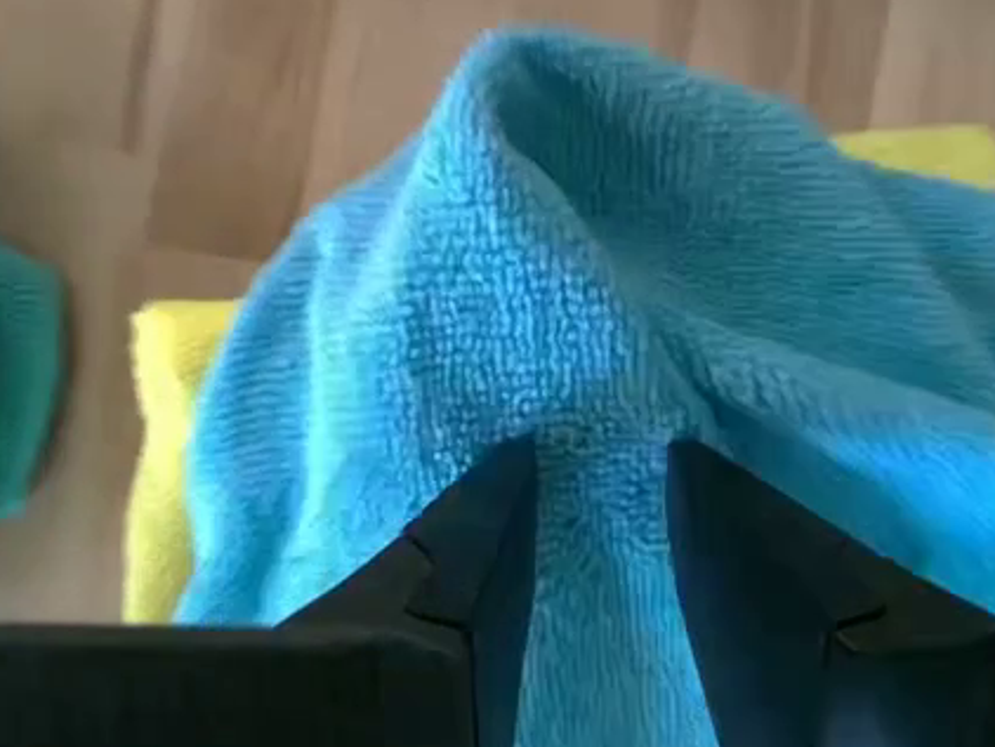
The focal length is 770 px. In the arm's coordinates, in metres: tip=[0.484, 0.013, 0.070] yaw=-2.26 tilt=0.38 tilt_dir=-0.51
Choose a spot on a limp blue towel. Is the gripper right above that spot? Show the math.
Limp blue towel: pixel (616, 276)
Going straight down, the gripper lands at: (611, 479)
Gap right in the image ≈ 0.001 m
Gap up in the image ≈ 0.028 m
Image right, in the arm's axes = (cos(yaw), sin(yaw)) = (cos(-2.26), sin(-2.26)) = (-0.636, -0.772)
Image up, in the arm's axes = (-sin(yaw), cos(yaw)) = (0.772, -0.636)
Move = gap right × image right + gap up × image up = 0.001 × (-0.636, -0.772) + 0.028 × (0.772, -0.636) = (0.021, -0.019) m
Target = tip + move = (0.484, 0.013) + (0.021, -0.019) = (0.505, -0.006) m
Distance to move = √(0.021² + (-0.019)²) = 0.028 m
Lined up (within 0.02 m)? 0.028 ≥ 0.02, so no
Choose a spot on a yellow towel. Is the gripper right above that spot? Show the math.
Yellow towel: pixel (956, 151)
Going straight down, the gripper lands at: (611, 479)
Gap right in the image ≈ 0.074 m
Gap up in the image ≈ 0.061 m
Image right, in the arm's axes = (cos(yaw), sin(yaw)) = (cos(-2.26), sin(-2.26)) = (-0.636, -0.772)
Image up, in the arm's axes = (-sin(yaw), cos(yaw)) = (0.772, -0.636)
Move = gap right × image right + gap up × image up = 0.074 × (-0.636, -0.772) + 0.061 × (0.772, -0.636) = (0.000, -0.096) m
Target = tip + move = (0.484, 0.013) + (0.000, -0.096) = (0.484, -0.083) m
Distance to move = √(0.000² + (-0.096)²) = 0.096 m
Lined up (within 0.02 m)? 0.096 ≥ 0.02, so no
